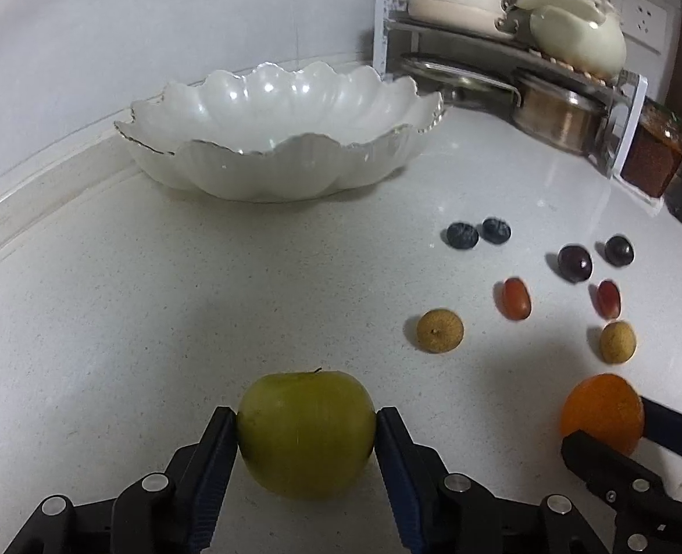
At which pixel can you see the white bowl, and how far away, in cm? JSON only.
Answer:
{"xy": [281, 162], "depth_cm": 19.7}

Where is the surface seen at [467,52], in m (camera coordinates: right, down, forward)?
(0.262, -0.457, 0.583)

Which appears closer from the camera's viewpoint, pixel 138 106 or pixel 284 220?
pixel 284 220

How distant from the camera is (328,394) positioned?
4.06 inches

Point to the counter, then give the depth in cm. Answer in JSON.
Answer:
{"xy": [77, 307], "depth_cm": 18.2}

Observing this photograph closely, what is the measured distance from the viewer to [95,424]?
130mm

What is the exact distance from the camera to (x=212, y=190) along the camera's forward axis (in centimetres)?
22.4

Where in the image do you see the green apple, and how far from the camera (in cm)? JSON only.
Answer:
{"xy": [307, 432], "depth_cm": 9.5}

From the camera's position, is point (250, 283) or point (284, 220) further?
point (284, 220)

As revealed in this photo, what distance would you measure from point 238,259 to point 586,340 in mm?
227

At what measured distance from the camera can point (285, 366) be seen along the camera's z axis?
16.3 cm

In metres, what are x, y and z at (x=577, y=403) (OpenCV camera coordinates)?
(0.107, 0.051, 0.126)

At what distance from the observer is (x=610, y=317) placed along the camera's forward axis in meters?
0.195

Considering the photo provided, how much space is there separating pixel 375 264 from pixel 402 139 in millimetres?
83

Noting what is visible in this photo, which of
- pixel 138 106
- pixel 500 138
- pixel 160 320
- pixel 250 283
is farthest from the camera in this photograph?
pixel 500 138

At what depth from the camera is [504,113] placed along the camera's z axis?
1.785 feet

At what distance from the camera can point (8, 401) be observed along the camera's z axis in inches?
5.04

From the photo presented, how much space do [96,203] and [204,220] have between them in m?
0.133

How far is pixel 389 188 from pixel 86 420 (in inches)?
10.57

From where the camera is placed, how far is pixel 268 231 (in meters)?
0.239
